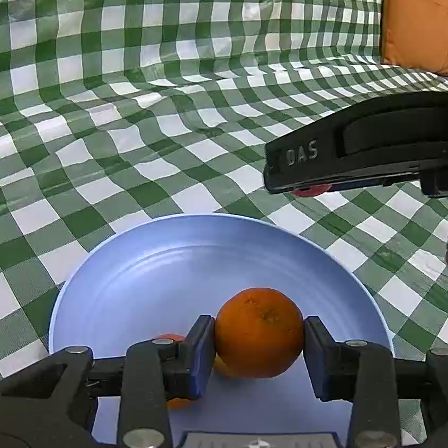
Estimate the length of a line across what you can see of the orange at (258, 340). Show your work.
Real size ≈ 3.5 cm
Endpoints: (258, 287), (258, 378)
Size in pixels = 378 - 287 = 91 px
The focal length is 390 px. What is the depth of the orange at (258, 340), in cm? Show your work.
Depth = focal length · real size / size in pixels = 390 · 3.5 / 91 = 15.0 cm
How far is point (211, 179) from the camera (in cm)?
35.0
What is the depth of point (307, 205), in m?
0.363
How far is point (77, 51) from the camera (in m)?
0.409
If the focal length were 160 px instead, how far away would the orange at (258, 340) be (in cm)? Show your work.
Depth = focal length · real size / size in pixels = 160 · 3.5 / 91 = 6.2 cm
